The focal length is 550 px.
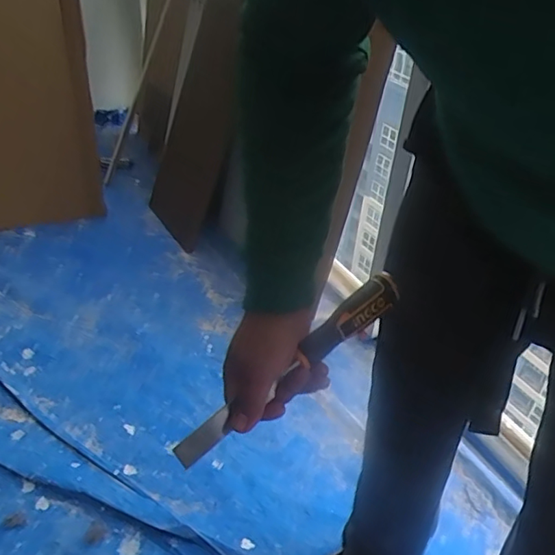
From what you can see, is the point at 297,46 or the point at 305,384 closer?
the point at 297,46

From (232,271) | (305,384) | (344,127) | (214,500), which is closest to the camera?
(344,127)

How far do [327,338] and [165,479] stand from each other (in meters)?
0.672

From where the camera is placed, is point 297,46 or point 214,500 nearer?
point 297,46

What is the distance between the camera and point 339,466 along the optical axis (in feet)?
3.583

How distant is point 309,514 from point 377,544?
8.53 inches

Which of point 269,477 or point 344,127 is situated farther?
point 269,477

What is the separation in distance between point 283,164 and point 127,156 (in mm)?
1465

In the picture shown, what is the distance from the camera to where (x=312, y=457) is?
1106 mm

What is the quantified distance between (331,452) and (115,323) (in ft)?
1.950

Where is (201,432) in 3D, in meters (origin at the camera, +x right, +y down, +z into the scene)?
(-0.067, 0.136, 0.486)

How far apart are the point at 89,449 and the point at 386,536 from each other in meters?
0.601

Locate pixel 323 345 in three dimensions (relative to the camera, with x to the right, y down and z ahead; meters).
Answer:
(0.043, 0.065, 0.526)

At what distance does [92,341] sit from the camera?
1275 mm

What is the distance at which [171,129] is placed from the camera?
5.344 feet

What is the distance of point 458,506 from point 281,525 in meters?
0.337

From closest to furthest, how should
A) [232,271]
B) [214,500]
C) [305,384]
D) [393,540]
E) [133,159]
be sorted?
1. [305,384]
2. [393,540]
3. [214,500]
4. [232,271]
5. [133,159]

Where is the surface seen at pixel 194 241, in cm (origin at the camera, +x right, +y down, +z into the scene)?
(-22.9, -9.9, 151.9)

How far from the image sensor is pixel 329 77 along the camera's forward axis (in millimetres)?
443

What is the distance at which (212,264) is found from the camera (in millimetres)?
1482

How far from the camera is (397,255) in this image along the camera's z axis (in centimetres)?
60.4

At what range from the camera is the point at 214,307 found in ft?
4.570

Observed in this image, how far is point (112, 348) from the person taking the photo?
4.148ft
